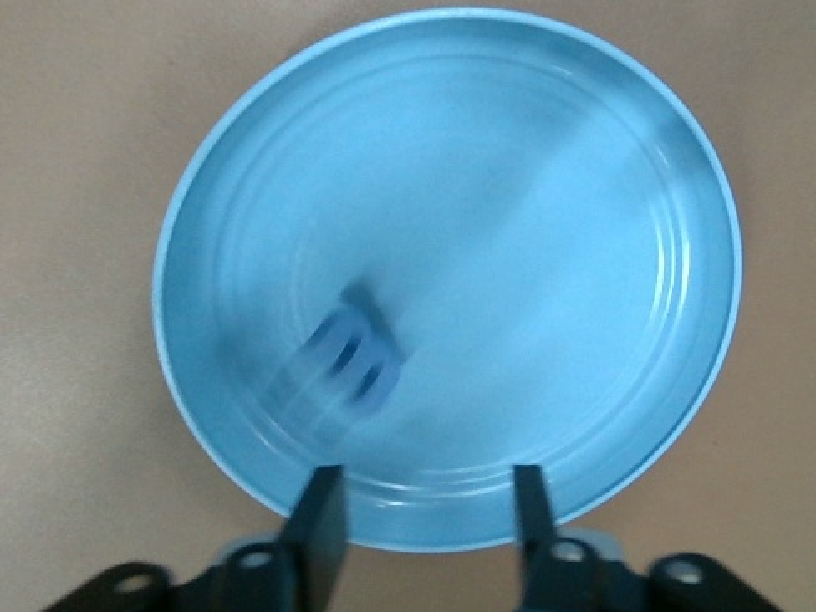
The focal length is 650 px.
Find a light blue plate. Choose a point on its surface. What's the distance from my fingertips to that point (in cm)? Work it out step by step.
Where the fingertips would meet: at (429, 495), depth: about 16.4 cm
Light blue plate: at (519, 191), depth: about 22.7 cm
Ahead = object depth - fingertip depth = 22.7 - 16.4 = 6.3 cm
Right of the fingertips: about 2.7 cm
Down from the fingertips: about -8.4 cm
Distance = sqrt(ahead^2 + right^2 + down^2) = sqrt(6.3^2 + 2.7^2 + (-8.4)^2) = 10.8 cm
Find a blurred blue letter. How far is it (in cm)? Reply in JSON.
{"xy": [343, 367], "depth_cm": 23.5}
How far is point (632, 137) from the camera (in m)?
0.219
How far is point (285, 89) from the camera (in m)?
0.189
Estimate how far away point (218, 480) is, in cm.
25.3
